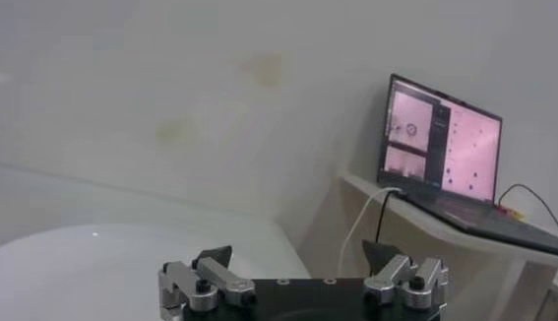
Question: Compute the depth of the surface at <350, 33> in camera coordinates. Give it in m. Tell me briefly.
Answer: 0.744 meters.

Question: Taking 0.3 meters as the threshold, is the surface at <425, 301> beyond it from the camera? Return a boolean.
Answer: False

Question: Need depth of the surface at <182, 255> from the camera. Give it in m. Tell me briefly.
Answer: 0.459 meters from the camera.

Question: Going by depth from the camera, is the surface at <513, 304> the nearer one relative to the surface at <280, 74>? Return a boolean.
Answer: False

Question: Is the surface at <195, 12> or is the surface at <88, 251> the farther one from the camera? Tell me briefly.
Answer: Probably the surface at <195, 12>.

